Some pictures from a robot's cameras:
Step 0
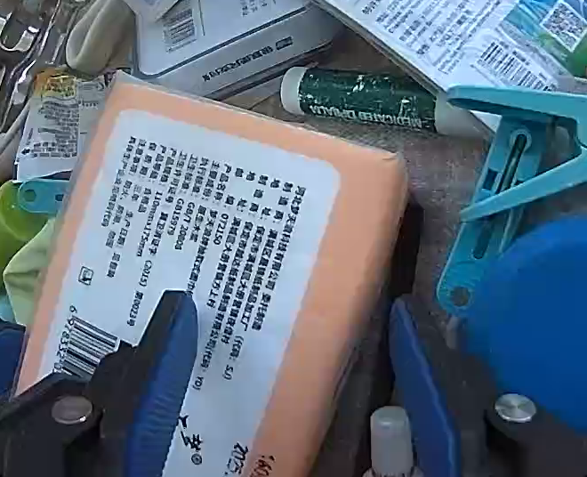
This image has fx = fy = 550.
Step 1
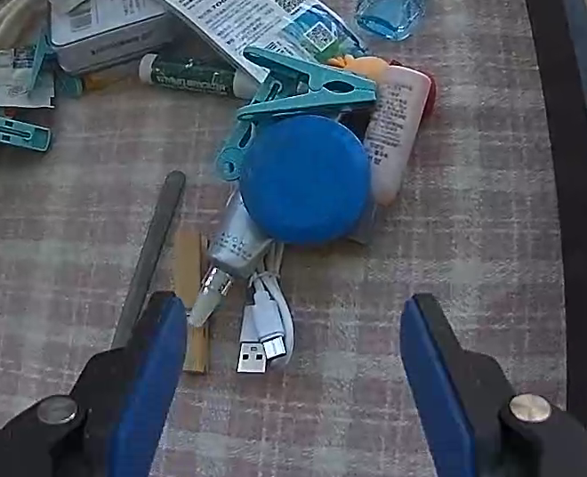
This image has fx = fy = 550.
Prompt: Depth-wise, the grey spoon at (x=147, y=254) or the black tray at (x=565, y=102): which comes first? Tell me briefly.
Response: the black tray

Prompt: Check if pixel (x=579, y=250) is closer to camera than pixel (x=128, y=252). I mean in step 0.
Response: yes

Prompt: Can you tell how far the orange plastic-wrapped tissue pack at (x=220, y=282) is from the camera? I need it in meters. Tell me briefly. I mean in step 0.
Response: Close to 0.13 m.

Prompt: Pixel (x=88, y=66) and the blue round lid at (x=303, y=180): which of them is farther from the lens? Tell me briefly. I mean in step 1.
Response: Pixel (x=88, y=66) is the farther one.

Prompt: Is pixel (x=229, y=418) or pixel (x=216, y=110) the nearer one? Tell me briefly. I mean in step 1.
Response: Pixel (x=229, y=418) is closer.

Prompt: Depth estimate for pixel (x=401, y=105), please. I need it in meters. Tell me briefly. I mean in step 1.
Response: Its depth is about 0.21 m.

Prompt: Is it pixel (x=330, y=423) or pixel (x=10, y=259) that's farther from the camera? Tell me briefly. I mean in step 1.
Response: Pixel (x=10, y=259) is more distant.

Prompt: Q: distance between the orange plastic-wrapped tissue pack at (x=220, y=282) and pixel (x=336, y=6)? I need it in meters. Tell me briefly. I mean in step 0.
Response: Estimated: 0.08 m.

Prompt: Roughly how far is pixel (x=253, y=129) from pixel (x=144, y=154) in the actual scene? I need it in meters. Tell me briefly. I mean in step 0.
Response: They're about 0.03 m apart.

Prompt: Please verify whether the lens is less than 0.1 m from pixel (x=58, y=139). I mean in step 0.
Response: no

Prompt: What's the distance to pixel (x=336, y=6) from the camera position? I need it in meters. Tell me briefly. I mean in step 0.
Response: That's 0.14 m.

